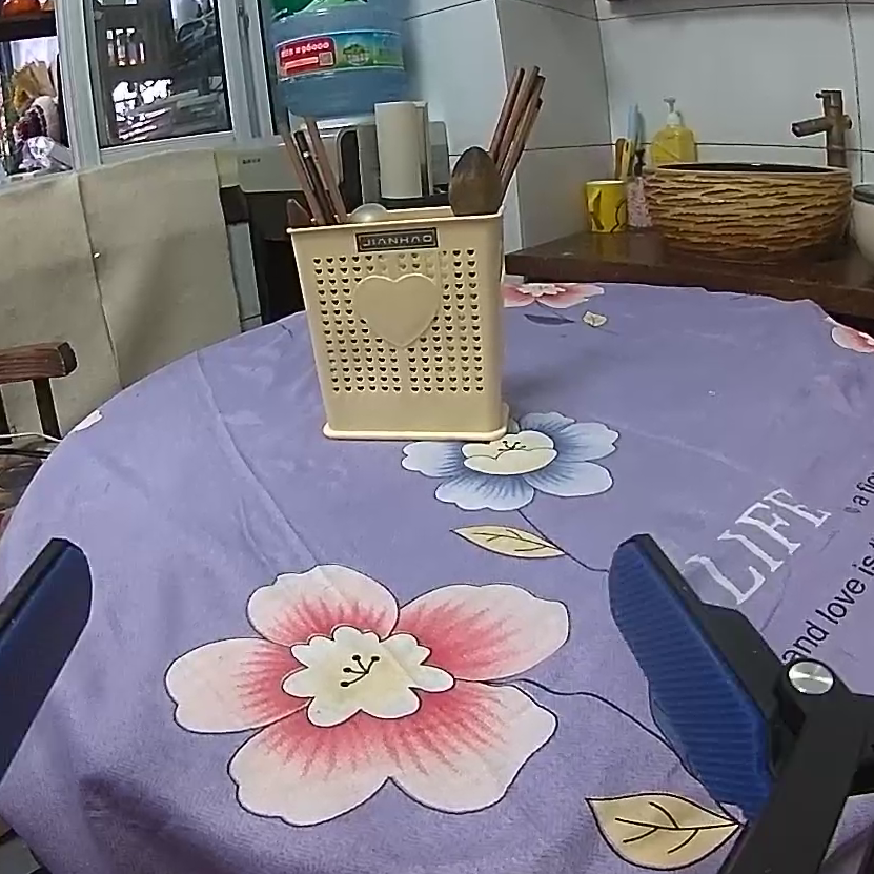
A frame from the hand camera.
Tell me if the cream utensil basket would slide into a 0.09 m opening without touching the sides.
no

what is distance of the cream utensil basket to the camera
Give it in meters.
approx. 0.422 m

